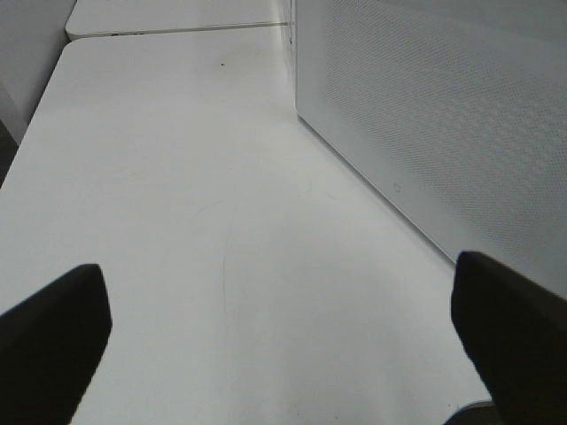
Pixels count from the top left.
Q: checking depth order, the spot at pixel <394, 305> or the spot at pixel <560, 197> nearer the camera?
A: the spot at pixel <560, 197>
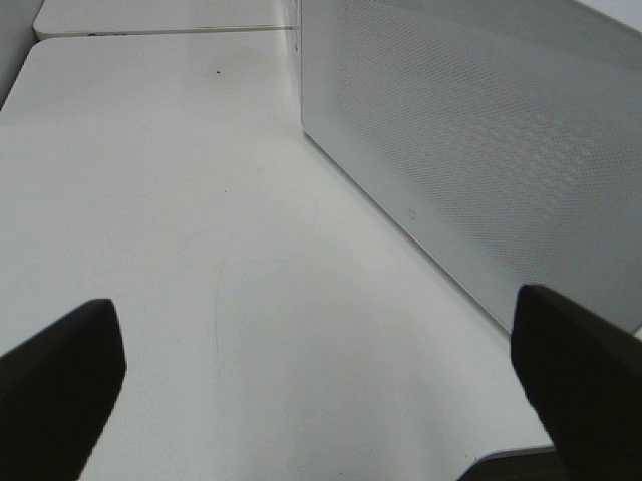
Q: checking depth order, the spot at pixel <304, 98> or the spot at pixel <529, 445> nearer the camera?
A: the spot at pixel <529, 445>
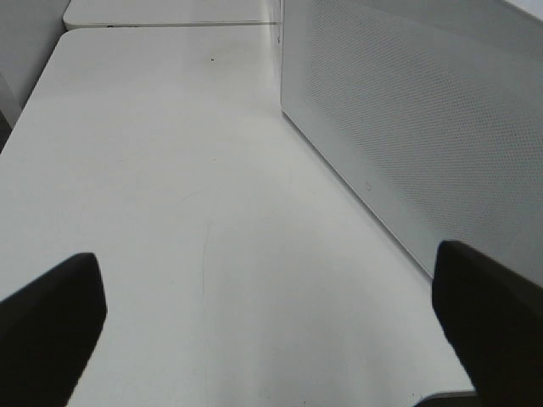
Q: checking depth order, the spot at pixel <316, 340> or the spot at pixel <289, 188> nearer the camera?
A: the spot at pixel <316, 340>
